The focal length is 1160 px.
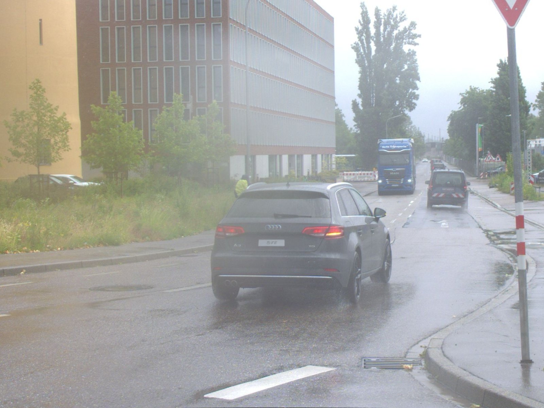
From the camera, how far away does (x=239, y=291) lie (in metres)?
13.1

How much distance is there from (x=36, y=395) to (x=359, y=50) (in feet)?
11.3

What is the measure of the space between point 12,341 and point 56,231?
13.8 m

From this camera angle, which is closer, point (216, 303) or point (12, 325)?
point (12, 325)

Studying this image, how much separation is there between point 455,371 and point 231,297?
16.9 feet

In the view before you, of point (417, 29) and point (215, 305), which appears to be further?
point (215, 305)

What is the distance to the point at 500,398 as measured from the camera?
815 centimetres

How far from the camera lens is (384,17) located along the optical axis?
8798 millimetres

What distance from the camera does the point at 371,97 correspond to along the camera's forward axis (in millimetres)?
8761

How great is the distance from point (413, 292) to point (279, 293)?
14.1 ft

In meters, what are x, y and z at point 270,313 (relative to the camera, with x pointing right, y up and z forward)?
(-0.02, -1.22, 13.07)

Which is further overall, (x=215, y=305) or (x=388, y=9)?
(x=215, y=305)

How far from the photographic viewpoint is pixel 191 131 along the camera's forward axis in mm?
66795

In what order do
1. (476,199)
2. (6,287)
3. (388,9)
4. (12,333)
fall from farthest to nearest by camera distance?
(476,199)
(6,287)
(12,333)
(388,9)

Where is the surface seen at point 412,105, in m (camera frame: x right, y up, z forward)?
(1.06, 0.74, 8.73)

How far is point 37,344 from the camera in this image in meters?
10.1

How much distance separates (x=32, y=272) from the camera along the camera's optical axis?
1839cm

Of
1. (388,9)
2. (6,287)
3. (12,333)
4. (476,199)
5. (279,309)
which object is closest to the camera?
(388,9)

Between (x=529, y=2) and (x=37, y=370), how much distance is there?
15.1 ft

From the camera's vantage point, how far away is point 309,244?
13.0 m

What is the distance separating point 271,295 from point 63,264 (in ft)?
24.6

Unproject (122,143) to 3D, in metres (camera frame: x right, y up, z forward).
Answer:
(-7.25, 2.90, 56.66)

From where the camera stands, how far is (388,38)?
8.79 meters
